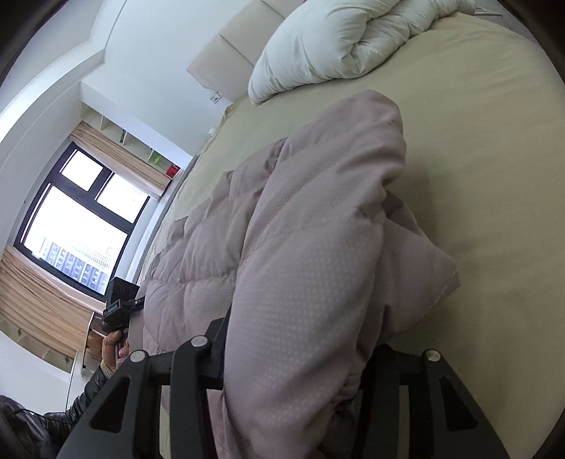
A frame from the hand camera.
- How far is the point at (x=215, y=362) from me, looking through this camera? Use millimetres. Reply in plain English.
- From where the picture was taken, the point at (x=215, y=362) is about 69 mm away.
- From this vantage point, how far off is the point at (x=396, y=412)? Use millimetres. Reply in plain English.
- The point at (x=396, y=412) is at a depth of 41 mm.
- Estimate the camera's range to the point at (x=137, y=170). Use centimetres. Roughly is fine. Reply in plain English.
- The range from the camera to the point at (x=137, y=170) is 206 cm.
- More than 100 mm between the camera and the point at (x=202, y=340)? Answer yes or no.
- no
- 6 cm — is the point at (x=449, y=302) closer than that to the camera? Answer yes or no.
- no
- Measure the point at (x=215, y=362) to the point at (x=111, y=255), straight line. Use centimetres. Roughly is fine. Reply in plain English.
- A string stretched from the point at (x=215, y=362) to the point at (x=111, y=255) would measure 283 cm.
